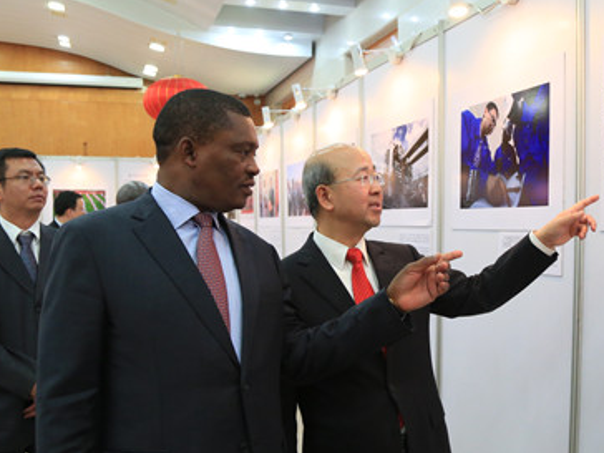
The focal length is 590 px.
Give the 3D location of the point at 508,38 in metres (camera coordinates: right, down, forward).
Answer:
(0.96, -0.87, 2.69)

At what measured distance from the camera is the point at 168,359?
131cm

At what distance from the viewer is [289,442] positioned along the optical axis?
1.72 meters

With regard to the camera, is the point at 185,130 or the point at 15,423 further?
the point at 15,423

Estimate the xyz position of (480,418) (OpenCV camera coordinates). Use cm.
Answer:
(91, 98, 286)

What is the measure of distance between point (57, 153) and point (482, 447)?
1160 cm

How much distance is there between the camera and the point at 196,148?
1445 millimetres

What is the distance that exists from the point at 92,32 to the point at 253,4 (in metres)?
4.05

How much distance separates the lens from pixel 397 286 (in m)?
1.46

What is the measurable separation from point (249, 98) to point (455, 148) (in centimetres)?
1077

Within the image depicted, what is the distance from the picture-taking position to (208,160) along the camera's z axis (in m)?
1.44

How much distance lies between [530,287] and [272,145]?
4.89m

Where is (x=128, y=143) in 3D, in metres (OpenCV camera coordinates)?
(-3.59, -1.71, 12.74)

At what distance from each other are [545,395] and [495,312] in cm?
47

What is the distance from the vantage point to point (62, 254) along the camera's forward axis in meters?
1.34

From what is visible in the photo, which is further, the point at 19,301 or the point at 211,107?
the point at 19,301

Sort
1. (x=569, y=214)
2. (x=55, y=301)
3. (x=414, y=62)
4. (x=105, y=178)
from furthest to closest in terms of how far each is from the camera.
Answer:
(x=105, y=178), (x=414, y=62), (x=569, y=214), (x=55, y=301)

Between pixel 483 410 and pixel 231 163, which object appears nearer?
pixel 231 163

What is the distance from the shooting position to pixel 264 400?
4.64 ft

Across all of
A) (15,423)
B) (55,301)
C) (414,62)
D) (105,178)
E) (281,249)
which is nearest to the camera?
(55,301)

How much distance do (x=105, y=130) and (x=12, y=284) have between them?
35.3 feet

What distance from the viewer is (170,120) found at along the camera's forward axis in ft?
4.81

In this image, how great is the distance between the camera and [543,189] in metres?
2.44
